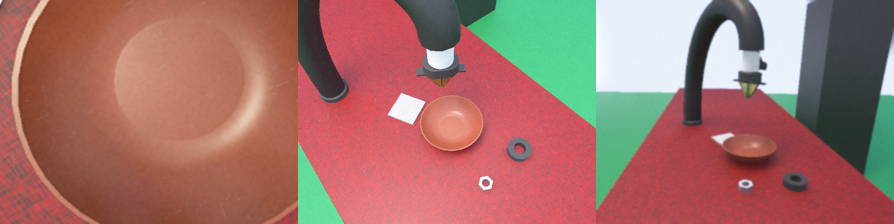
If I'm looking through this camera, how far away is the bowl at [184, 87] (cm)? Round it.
About 29 centimeters
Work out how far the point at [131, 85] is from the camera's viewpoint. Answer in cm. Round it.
About 29 centimeters
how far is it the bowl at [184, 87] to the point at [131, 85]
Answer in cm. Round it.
About 3 centimeters
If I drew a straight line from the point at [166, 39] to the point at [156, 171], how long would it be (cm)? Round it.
About 8 centimeters
